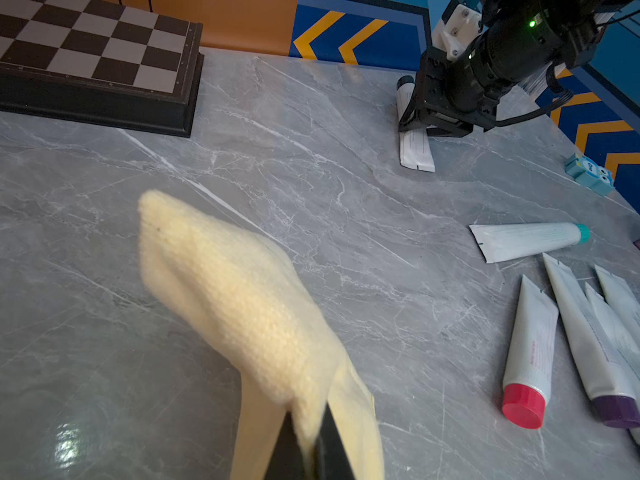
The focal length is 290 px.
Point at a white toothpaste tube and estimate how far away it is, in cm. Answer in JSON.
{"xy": [507, 242], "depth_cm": 34.3}
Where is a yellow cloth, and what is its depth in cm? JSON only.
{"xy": [272, 322], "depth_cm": 8.5}
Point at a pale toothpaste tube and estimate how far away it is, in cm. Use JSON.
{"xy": [598, 360], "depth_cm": 27.3}
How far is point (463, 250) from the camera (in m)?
0.335
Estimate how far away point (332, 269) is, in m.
0.276
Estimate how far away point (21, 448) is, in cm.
16.4
